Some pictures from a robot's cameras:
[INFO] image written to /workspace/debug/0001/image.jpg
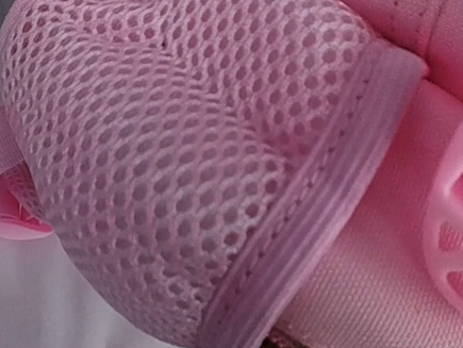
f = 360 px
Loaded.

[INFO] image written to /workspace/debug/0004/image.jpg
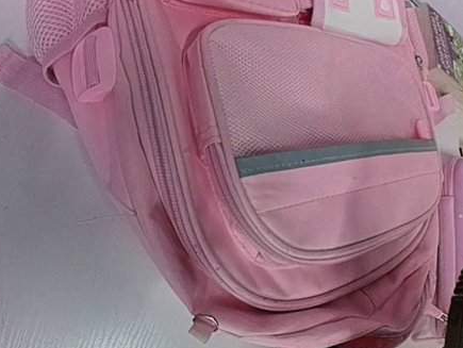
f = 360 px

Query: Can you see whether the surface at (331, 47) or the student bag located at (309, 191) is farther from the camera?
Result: surface at (331, 47)
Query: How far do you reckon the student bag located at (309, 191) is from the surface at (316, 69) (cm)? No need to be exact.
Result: 8
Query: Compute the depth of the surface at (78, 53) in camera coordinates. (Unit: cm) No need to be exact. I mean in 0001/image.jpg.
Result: 8
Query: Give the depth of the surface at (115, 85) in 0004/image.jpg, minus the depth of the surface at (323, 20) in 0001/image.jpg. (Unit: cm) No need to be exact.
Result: 10
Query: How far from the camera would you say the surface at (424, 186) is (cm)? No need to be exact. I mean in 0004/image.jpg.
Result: 26
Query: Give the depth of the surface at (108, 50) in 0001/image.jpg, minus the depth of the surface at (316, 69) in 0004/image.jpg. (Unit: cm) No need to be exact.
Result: -15
